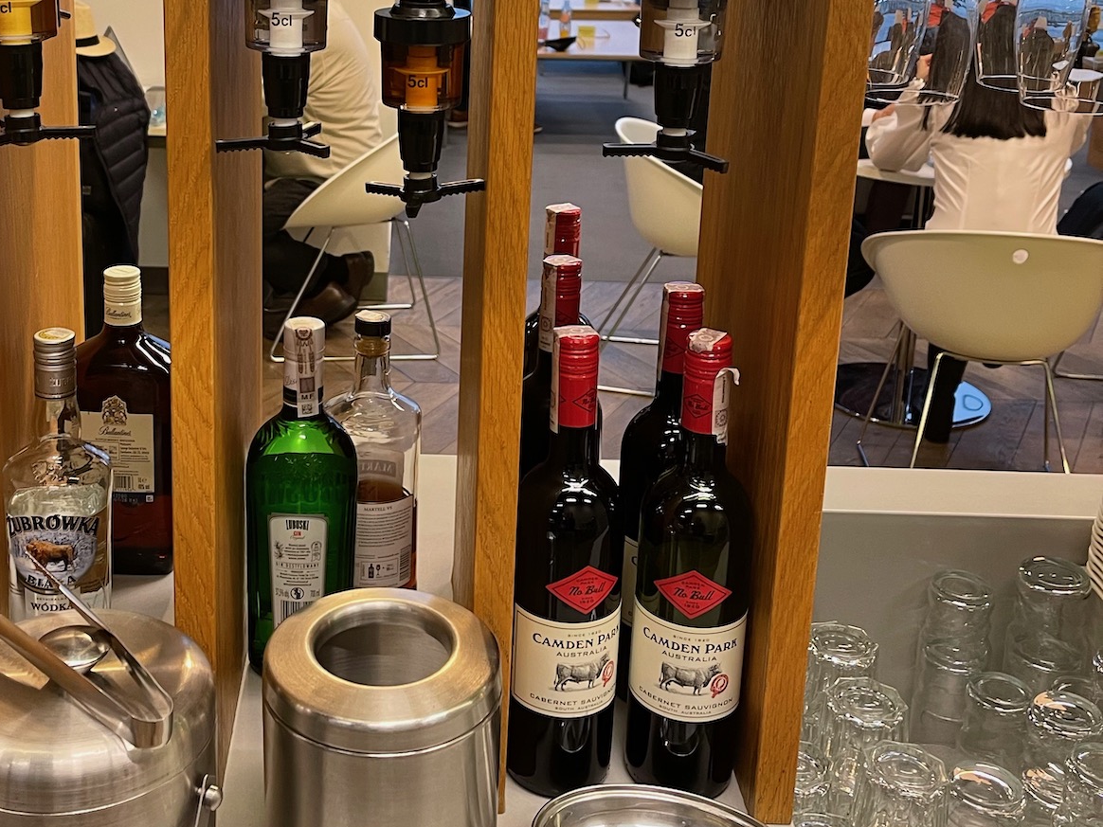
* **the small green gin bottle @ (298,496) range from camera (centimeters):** 123.1
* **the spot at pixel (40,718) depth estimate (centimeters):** 94.8
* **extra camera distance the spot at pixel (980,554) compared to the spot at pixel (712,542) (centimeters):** 44.0
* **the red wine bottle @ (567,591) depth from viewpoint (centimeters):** 112.7
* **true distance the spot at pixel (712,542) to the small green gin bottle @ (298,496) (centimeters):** 27.0
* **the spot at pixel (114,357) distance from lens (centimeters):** 139.7
